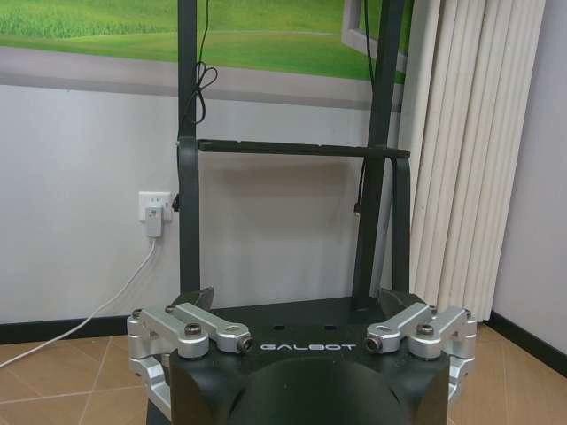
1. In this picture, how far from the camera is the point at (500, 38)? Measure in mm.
944 mm
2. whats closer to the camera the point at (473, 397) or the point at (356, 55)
The point at (473, 397)
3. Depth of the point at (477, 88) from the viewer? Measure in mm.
965 mm
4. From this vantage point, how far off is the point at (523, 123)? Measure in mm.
1025 mm
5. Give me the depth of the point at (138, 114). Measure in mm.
904 mm
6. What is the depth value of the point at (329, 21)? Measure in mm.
963 mm
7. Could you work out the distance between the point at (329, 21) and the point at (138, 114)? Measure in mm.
582 mm
